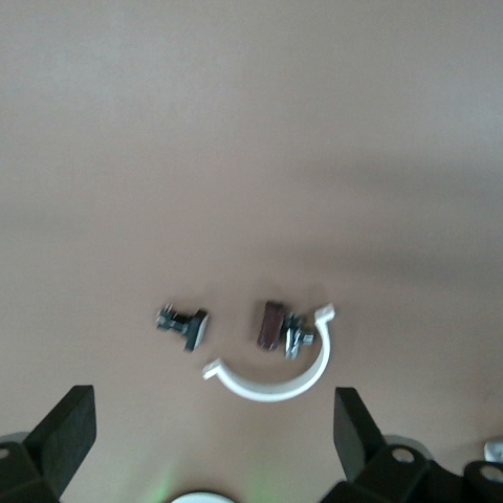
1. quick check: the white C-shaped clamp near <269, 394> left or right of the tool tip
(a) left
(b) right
(b)
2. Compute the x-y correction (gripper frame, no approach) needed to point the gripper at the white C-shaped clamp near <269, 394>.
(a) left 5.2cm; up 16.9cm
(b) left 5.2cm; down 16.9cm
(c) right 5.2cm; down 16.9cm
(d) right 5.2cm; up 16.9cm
(c)
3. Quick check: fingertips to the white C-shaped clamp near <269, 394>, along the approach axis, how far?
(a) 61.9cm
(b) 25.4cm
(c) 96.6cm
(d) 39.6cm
(d)
